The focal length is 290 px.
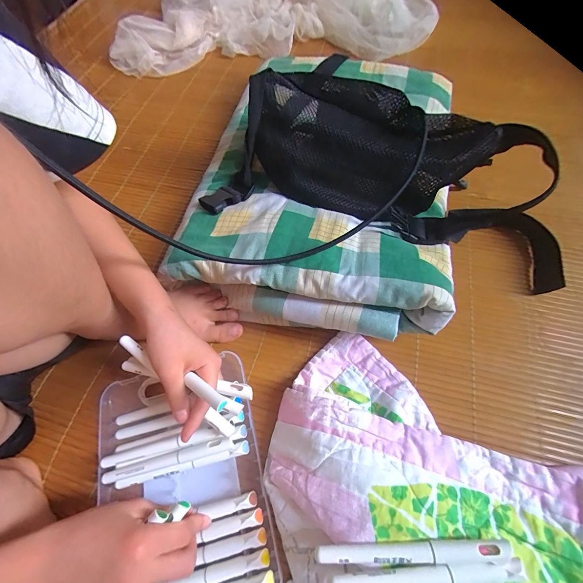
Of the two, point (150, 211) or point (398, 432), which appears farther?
point (150, 211)

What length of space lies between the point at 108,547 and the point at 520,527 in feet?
1.013

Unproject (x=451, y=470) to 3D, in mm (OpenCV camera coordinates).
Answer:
(133, 149, 236)

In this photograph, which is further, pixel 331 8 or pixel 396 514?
pixel 331 8

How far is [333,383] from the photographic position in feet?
1.006

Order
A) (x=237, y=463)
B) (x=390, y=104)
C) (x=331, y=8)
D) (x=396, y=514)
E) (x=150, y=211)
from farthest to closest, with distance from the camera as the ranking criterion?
(x=331, y=8) > (x=150, y=211) > (x=390, y=104) > (x=237, y=463) > (x=396, y=514)

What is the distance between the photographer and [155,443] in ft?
0.920

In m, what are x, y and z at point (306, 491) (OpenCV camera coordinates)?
(0.012, 0.163, 0.232)

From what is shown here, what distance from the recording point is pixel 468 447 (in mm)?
246

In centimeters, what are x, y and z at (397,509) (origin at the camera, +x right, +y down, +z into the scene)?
(7.9, 16.3, 21.2)

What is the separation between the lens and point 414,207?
1.110ft

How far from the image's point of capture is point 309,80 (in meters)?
0.368

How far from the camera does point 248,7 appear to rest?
0.719 metres

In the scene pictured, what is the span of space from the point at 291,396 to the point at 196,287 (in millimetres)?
182

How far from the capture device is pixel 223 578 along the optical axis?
0.239 meters

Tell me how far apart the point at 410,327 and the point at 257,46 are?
0.756 metres

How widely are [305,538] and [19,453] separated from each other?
31.1cm

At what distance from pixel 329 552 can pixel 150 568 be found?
0.422ft

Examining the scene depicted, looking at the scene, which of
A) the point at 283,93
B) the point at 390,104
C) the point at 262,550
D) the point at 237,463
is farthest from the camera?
the point at 283,93

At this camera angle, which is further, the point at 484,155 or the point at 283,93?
the point at 283,93

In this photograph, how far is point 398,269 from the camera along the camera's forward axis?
28.6cm

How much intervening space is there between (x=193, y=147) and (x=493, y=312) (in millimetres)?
544

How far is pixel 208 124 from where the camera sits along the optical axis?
1.781 ft
